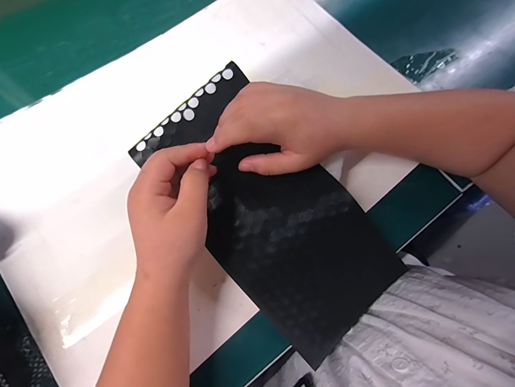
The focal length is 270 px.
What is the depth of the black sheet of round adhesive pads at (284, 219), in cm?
25.3
